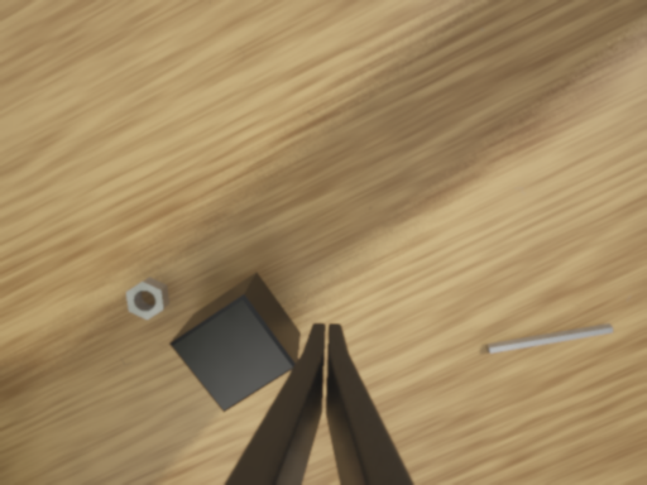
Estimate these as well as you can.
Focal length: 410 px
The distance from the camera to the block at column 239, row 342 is 6.4 inches.
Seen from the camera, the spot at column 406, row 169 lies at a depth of 7.4 inches.
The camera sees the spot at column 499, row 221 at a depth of 7.6 inches.
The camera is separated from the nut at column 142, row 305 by 7.6 inches.
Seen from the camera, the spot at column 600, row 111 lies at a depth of 7.3 inches.
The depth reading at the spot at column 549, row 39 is 7.0 inches.
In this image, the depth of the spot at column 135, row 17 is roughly 6.9 inches.
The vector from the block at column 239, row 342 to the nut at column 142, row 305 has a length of 2.5 inches.
